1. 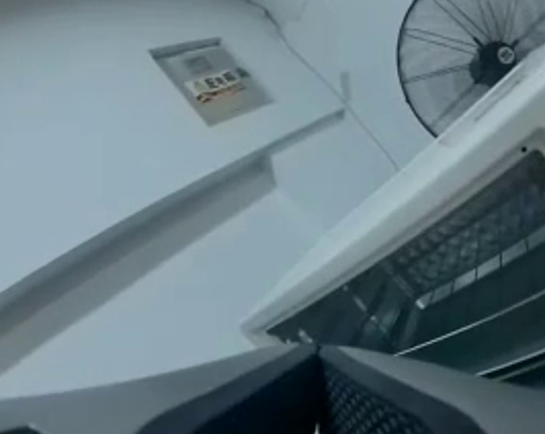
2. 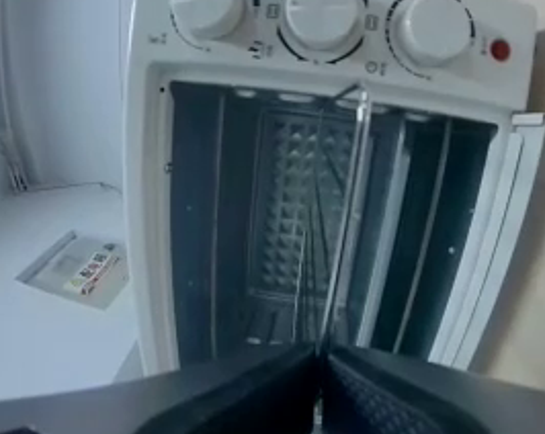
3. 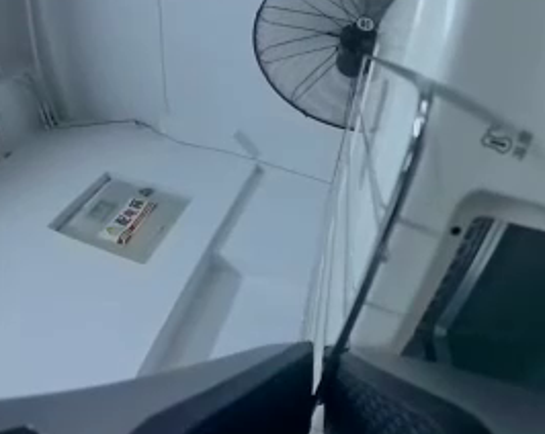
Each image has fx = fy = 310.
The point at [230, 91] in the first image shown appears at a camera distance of 1.52 m.
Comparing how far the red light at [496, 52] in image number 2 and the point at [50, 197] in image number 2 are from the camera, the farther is the point at [50, 197] in image number 2.
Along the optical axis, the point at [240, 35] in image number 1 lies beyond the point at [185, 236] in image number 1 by 0.48 m.
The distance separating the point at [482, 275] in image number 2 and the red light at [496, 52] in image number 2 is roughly 0.14 m.
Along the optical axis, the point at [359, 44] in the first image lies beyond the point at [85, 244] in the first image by 0.58 m.
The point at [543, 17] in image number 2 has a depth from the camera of 0.14 m.
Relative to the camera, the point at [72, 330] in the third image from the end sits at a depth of 0.95 m.
